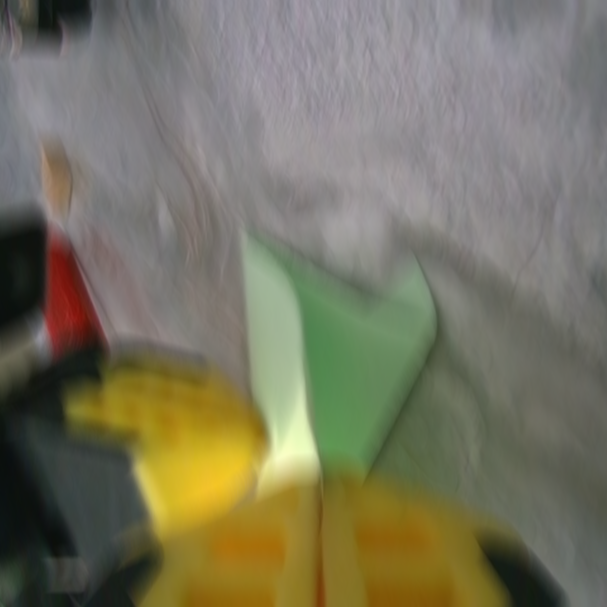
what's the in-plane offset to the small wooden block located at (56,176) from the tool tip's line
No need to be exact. left: 0.20m, up: 0.00m
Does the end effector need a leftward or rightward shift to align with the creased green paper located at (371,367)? right
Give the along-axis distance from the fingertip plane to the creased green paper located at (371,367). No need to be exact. 0.03m
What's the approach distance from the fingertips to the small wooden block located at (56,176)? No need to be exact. 0.31m
